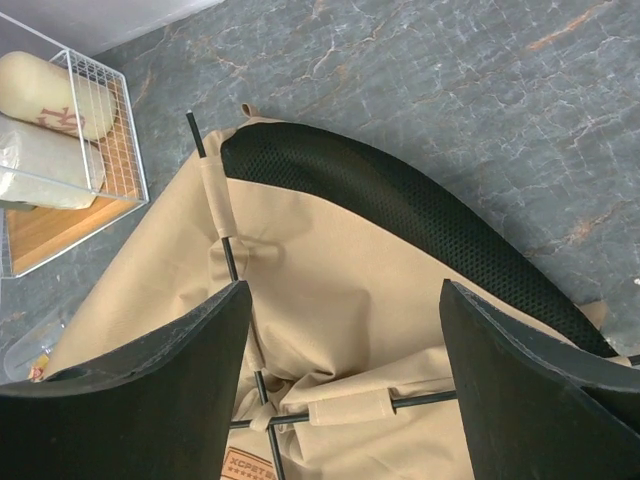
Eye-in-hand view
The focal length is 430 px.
Give me the depth of point (x=102, y=38). I need it in inches.
The distance from the camera to point (x=102, y=38) is 24.7 in.
Give me the depth of point (x=433, y=211). I need it in inches.
The distance from the camera to point (x=433, y=211) is 13.4 in.
Give me the depth of point (x=582, y=214). I need it in inches.
The distance from the camera to point (x=582, y=214) is 13.3 in.
Give me the depth of point (x=479, y=261). I need it in inches.
The distance from the camera to point (x=479, y=261) is 12.8 in.
Give me the depth of point (x=9, y=424). I need it in inches.
The distance from the camera to point (x=9, y=424) is 1.9 in.
